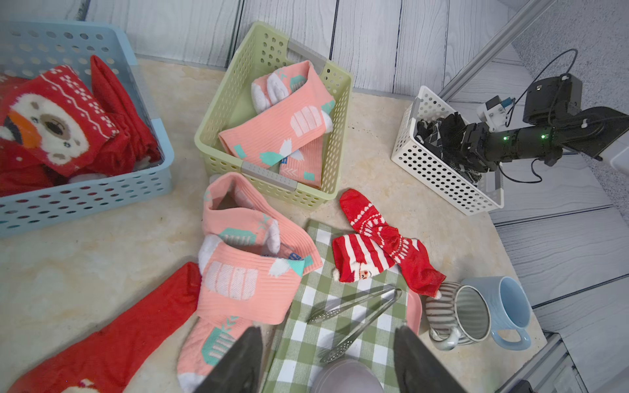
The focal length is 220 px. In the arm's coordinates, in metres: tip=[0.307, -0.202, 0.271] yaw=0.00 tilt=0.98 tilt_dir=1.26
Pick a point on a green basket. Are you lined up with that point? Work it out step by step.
Green basket: pixel (218, 135)
Where the gripper would land, going straight down: (246, 323)
Error right in the image ≈ -0.084 m
Error up in the image ≈ 0.253 m
Image right, in the arm's axes = (cos(yaw), sin(yaw)) = (cos(0.00), sin(0.00)) = (1.000, 0.000)
Image up, in the arm's axes = (-sin(yaw), cos(yaw)) = (0.000, 1.000)
Move = error right × image right + error up × image up = -0.084 × (1.000, 0.000) + 0.253 × (0.000, 1.000) = (-0.084, 0.253) m
New position = tip + move = (0.307, -0.202) + (-0.084, 0.253) = (0.223, 0.051) m
Length of the move = √((-0.084)² + 0.253²) = 0.267 m
Lined up (within 0.02 m)? 0.267 ≥ 0.02, so no
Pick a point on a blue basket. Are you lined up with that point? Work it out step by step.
Blue basket: pixel (85, 200)
Where the gripper would land, going straight down: (246, 323)
Error right in the image ≈ -0.197 m
Error up in the image ≈ 0.118 m
Image right, in the arm's axes = (cos(yaw), sin(yaw)) = (cos(0.00), sin(0.00)) = (1.000, 0.000)
Image up, in the arm's axes = (-sin(yaw), cos(yaw)) = (0.000, 1.000)
Move = error right × image right + error up × image up = -0.197 × (1.000, 0.000) + 0.118 × (0.000, 1.000) = (-0.197, 0.118) m
New position = tip + move = (0.307, -0.202) + (-0.197, 0.118) = (0.110, -0.084) m
Length of the move = √((-0.197)² + 0.118²) = 0.230 m
Lined up (within 0.02 m)? 0.230 ≥ 0.02, so no
